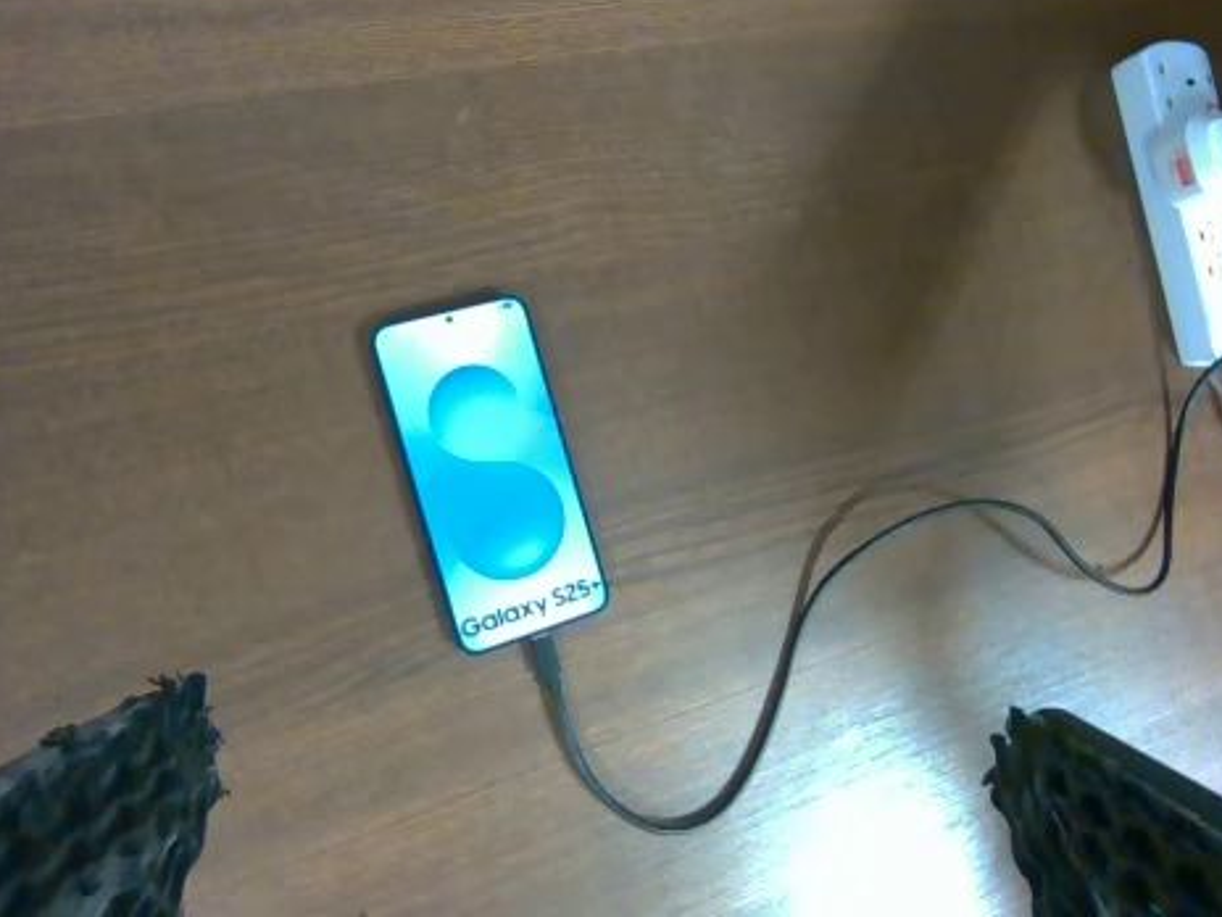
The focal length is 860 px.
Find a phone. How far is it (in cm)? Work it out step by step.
Pixel: (506, 530)
Edge pixels: (444, 312), (537, 631)
Apparent size = √((537 − 444)² + (631 − 312)²) = 332 px
Physical size ≈ 15.6 cm
Distance from the camera = focal length × physical size / apparent size = 860 × 15.6 / 332 = 40.4 cm
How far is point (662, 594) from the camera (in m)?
0.433
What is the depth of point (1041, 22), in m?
0.539
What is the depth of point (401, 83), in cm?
41.0
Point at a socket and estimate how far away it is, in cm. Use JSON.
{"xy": [1162, 77], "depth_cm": 53.6}
